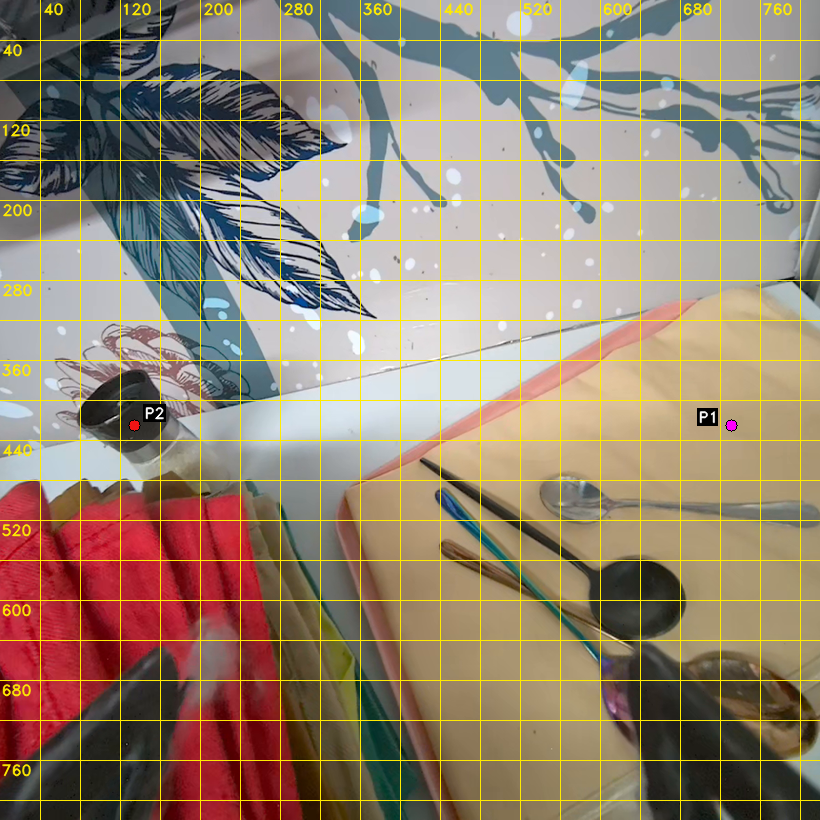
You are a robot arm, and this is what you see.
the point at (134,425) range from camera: 14.4 in
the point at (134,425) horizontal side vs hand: left
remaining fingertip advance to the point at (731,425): 9.3 in
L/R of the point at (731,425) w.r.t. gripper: right
